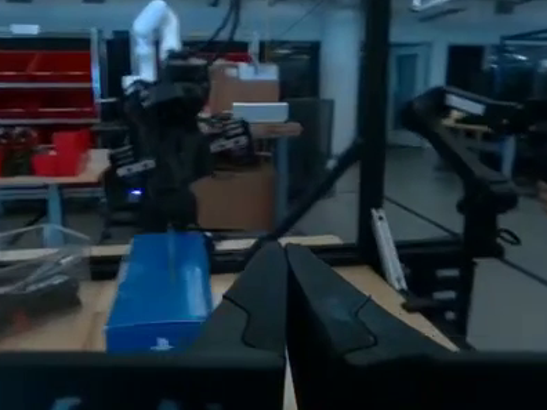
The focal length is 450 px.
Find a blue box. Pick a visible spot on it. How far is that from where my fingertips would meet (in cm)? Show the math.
Where the fingertips would meet: pixel (289, 270), depth ≈ 11.0 cm
Blue box: pixel (163, 305), depth ≈ 28.1 cm
Forward = object depth - fingertip depth = 28.1 - 11.0 = 17.1 cm
Right of the fingertips ≈ -6.3 cm
Down from the fingertips ≈ 5.2 cm
Straight-line distance = √(forward² + right² + down²) = √(17.1² + (-6.3)² + 5.2²) = 19.0 cm
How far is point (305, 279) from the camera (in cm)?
8.4
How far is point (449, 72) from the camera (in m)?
4.953
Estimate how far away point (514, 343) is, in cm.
212.6
